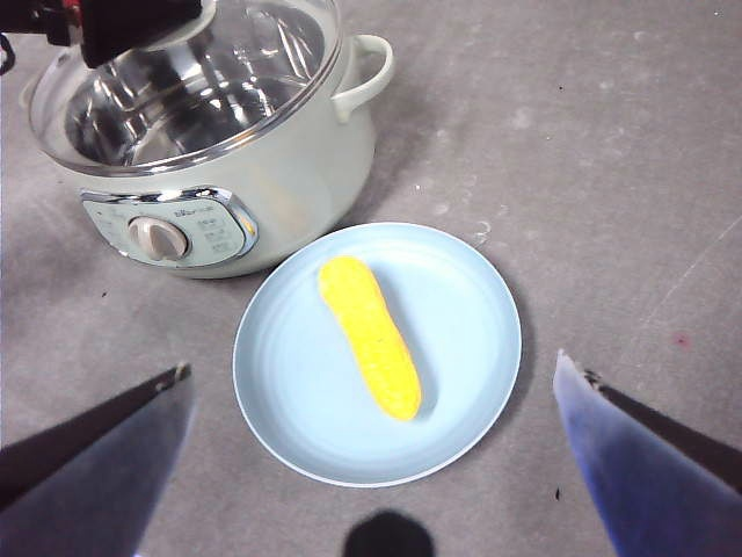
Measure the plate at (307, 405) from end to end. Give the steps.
Real size ≈ 19.7 cm
Edges: (233, 355), (519, 355)
Size in the image = 519 − 233 = 286 px
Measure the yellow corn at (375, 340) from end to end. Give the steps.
Real size ≈ 12.8 cm
Edges: (334, 258), (413, 417)
Size in the image = √((413 − 334)² + (417 − 258)²) = 178 px
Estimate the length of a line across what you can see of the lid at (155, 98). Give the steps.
Real size ≈ 22.9 cm
Edges: (40, 140), (338, 32)
Size in the image = √((338 − 40)² + (140 − 32)²) = 317 px
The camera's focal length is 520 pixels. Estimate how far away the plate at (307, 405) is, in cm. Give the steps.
Distance = focal length × real size / size in the image = 520 × 19.7 / 286 = 35.8 cm
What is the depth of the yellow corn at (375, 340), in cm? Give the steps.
Distance = focal length × real size / size in the image = 520 × 12.8 / 178 = 37.4 cm
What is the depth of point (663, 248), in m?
0.39
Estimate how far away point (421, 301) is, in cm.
39.3
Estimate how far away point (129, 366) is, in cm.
40.8
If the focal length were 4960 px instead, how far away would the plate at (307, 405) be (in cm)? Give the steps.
Distance = focal length × real size / size in the image = 4960 × 19.7 / 286 = 341.7 cm
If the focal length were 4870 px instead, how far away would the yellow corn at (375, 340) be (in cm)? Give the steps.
Distance = focal length × real size / size in the image = 4870 × 12.8 / 178 = 350.2 cm
